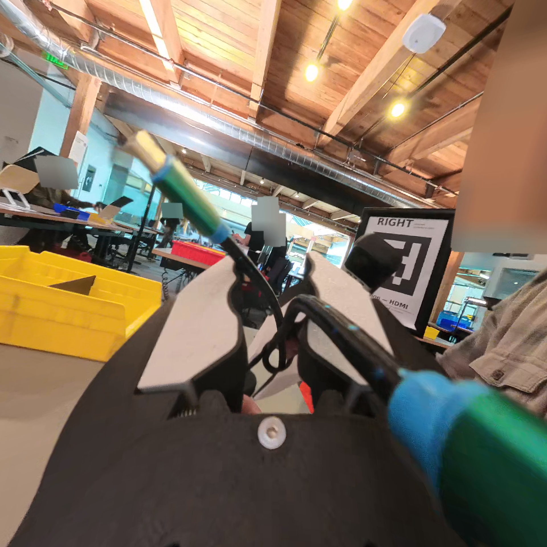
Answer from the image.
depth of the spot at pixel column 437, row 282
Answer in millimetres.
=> ~542 millimetres
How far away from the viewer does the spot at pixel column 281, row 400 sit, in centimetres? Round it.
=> ~42 centimetres
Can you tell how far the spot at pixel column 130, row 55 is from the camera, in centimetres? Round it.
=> ~344 centimetres
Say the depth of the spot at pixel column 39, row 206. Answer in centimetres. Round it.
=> ~253 centimetres
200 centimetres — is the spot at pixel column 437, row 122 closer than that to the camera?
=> Nope
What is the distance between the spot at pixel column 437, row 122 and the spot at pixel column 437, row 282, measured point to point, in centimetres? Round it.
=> ~386 centimetres
